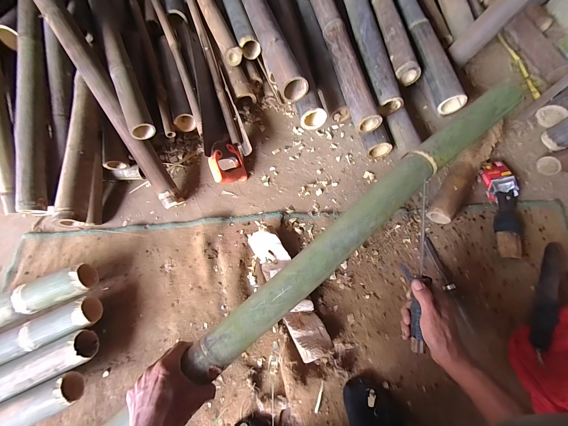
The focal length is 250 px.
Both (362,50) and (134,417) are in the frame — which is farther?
(362,50)

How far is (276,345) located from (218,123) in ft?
1.936

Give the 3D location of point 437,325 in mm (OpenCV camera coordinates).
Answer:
(248, 182, 399)

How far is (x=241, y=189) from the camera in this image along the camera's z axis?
0.702 m

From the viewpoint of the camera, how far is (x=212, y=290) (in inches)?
23.61

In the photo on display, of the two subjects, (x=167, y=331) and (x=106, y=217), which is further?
(x=106, y=217)

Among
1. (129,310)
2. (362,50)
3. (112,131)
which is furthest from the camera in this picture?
(362,50)

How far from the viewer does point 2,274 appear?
635 mm

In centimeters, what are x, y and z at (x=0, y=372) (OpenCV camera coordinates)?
(-54.1, 30.6, 47.1)

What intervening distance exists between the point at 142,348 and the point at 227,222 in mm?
342

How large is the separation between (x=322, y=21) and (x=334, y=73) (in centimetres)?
19.8

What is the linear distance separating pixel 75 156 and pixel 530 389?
1.068 m

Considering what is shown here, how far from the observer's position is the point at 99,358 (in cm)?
55.5

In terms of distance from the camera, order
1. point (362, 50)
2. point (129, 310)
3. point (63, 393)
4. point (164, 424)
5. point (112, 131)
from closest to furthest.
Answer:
point (164, 424) → point (63, 393) → point (129, 310) → point (112, 131) → point (362, 50)

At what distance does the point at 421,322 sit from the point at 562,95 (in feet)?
2.627

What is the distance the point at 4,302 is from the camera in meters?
0.513

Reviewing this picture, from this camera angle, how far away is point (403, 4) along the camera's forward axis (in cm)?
77.0

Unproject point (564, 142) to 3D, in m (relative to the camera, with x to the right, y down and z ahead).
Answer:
(0.748, -0.187, 0.657)

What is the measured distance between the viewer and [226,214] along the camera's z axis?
67.1 cm

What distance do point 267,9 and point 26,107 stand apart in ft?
2.267

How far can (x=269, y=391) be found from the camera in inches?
20.31

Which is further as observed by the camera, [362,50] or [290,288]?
[362,50]

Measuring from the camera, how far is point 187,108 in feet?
2.226
